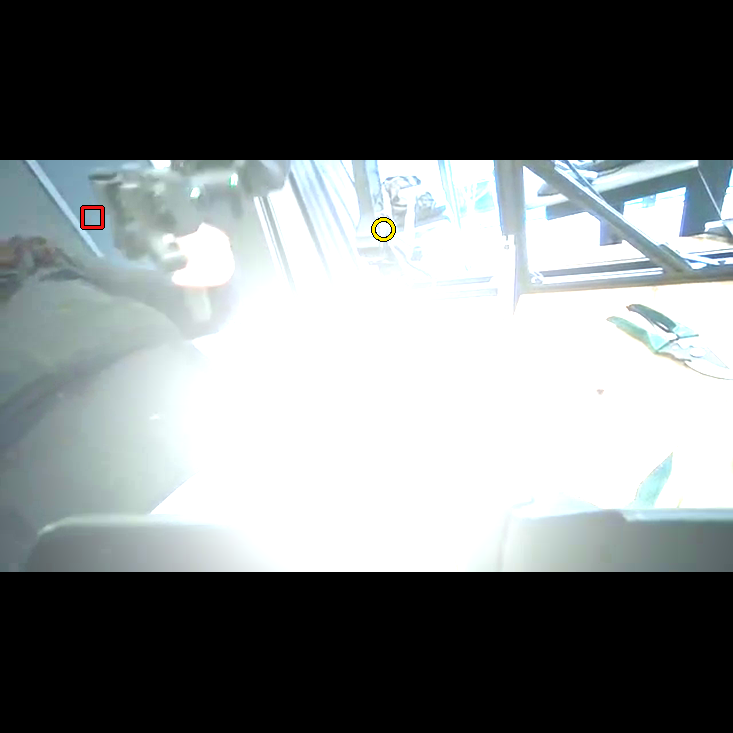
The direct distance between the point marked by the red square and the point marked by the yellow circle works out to 62.2 in.
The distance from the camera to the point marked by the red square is 62.3 in.
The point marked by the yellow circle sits 26.7 in from the camera.
